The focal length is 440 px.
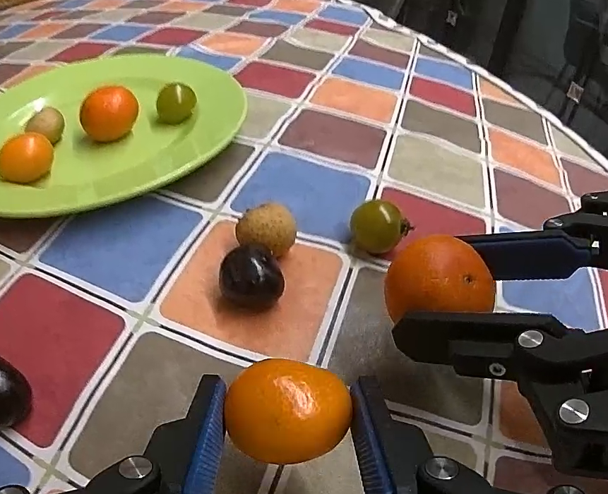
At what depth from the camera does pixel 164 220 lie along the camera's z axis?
0.222 meters

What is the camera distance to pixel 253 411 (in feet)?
0.347

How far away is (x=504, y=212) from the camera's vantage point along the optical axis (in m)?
0.269

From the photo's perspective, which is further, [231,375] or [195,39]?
[195,39]

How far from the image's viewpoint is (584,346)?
9.0 centimetres

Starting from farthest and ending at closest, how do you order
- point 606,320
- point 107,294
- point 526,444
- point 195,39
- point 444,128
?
point 195,39 > point 444,128 > point 606,320 > point 107,294 > point 526,444

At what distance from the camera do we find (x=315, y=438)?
10.6cm

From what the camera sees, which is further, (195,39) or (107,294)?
(195,39)

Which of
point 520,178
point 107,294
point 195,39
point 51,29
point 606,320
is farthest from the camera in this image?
point 51,29

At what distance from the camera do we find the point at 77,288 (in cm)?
18.3

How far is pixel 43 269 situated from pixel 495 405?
220 mm

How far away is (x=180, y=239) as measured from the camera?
21.3 centimetres

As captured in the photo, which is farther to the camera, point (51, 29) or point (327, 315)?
point (51, 29)

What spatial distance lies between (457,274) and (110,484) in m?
0.118

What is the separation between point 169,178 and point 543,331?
0.608 ft

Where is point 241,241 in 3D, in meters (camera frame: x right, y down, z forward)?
(-0.028, -0.003, 0.198)

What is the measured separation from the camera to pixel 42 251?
196 mm

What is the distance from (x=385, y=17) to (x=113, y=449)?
2.187 feet

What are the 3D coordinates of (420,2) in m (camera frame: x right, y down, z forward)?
(0.523, -1.097, 1.673)

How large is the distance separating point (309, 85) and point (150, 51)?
0.599 ft

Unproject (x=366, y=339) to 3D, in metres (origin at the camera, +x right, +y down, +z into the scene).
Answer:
(0.027, 0.039, 0.183)

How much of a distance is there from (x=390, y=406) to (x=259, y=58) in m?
0.360

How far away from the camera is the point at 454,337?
126mm
